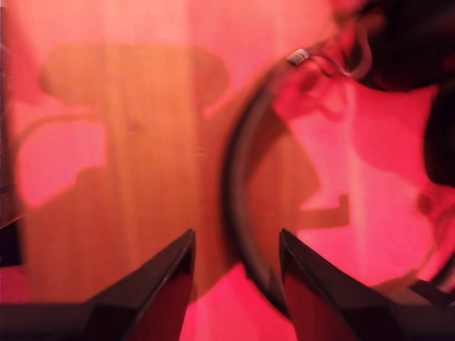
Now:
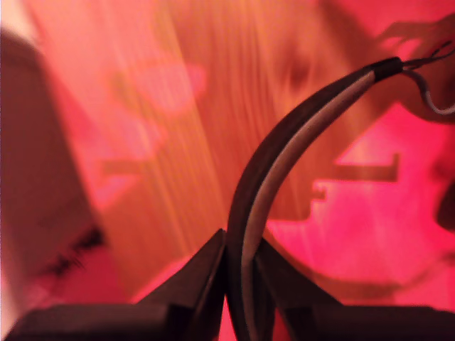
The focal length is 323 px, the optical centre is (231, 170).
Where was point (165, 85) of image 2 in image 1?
[156, 50]
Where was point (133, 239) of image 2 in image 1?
[68, 240]
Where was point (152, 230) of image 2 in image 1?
[99, 231]
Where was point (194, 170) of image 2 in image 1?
[172, 161]
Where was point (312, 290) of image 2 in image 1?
on the gripper
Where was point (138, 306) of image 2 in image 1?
on the gripper
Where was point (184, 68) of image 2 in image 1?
[184, 37]
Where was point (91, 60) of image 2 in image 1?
out of view
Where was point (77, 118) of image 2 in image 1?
[23, 64]
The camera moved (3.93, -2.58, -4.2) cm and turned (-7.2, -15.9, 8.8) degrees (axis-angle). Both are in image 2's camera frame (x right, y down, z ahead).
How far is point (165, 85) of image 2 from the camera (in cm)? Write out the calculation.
Match in image 1: (156, 50)
Lens distortion: small
Without the rotation = (156, 50) rotated by (7.2, 15.9, -8.8) degrees = (224, 13)
Disparity in y = 13 - 85 = -72 px
Pixels from centre = 13 - 170 = -157 px
Depth = (focal length * move down - pixels from centre * move ahead) / disparity = (323 * (-2.58) - (-157) * (-4.2)) / (-72) = (-833.34 - 659.4) / (-72) = -1492.74 / (-72) = 20.7 cm
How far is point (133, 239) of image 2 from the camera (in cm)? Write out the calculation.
Match in image 1: (68, 240)
Lens distortion: small
Without the rotation = (68, 240) rotated by (7.2, 15.9, -8.8) degrees = (179, 209)
Disparity in x = 179 - 133 = 46 px
Pixels from centre = 179 - 231 = -52 px
Depth = (focal length * move right - pixels from centre * move ahead) / disparity = (323 * 3.93 - (-52) * (-4.2)) / 46 = (1269.39 - 218.4) / 46 = 1050.99 / 46 = 22.8 cm
